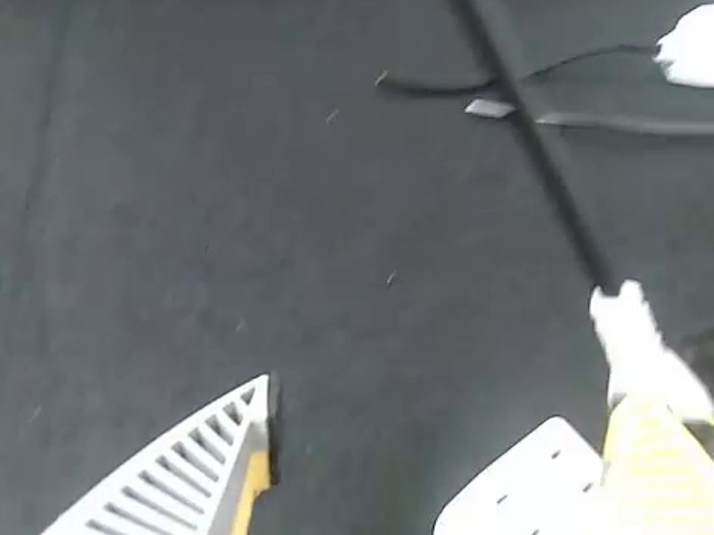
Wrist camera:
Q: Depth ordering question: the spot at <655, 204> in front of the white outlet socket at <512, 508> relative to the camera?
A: no
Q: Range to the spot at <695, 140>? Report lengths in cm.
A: Depth: 29.9 cm.
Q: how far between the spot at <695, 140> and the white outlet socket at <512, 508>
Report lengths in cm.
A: It comes to 17.9 cm.
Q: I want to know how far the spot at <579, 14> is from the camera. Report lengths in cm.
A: Approximately 33.6 cm.
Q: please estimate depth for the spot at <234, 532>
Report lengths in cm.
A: I'd say 9.6 cm.
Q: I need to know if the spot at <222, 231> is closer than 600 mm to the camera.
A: yes
